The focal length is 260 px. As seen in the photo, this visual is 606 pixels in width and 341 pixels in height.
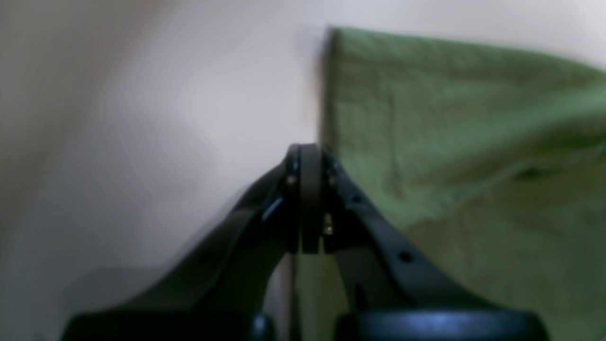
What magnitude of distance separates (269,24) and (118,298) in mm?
187

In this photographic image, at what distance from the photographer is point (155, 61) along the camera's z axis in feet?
0.516

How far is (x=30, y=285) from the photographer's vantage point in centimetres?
13.2

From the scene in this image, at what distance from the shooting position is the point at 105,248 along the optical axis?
139mm

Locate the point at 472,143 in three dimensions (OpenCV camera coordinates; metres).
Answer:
(0.107, -0.019, 0.167)

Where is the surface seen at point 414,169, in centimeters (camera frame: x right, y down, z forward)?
(6.5, -0.2, 15.7)

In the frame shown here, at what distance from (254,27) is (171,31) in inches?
2.06

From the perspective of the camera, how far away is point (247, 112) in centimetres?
16.1

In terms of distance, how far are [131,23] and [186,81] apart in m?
0.051

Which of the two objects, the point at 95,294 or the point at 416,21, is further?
the point at 416,21

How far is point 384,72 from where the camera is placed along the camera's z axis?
17.2 centimetres

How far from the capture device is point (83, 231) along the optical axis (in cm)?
13.9

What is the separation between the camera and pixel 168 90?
0.156m

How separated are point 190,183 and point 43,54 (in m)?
0.116

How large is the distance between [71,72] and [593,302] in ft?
1.165

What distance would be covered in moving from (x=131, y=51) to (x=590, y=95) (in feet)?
1.077

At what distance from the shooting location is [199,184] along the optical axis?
15.0 centimetres

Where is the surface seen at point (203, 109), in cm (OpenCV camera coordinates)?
(-6.4, -3.9, 15.7)

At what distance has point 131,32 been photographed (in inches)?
6.21
